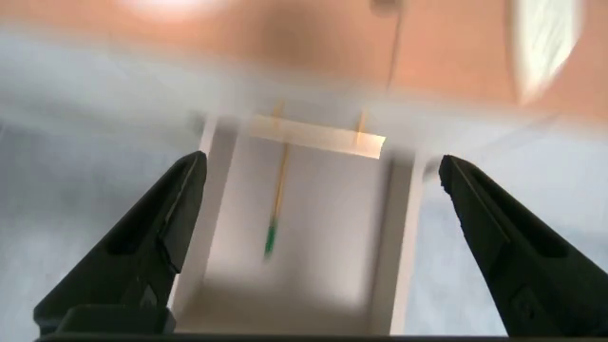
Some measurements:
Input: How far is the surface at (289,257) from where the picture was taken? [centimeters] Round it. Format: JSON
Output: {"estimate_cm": 56}
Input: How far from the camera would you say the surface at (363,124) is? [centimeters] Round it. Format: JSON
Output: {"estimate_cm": 28}
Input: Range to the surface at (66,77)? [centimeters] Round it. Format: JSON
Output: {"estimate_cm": 29}
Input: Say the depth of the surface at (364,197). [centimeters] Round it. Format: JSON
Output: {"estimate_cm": 57}
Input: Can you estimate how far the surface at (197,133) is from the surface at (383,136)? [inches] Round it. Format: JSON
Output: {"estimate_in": 10}
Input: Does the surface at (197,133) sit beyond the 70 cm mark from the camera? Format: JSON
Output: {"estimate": false}
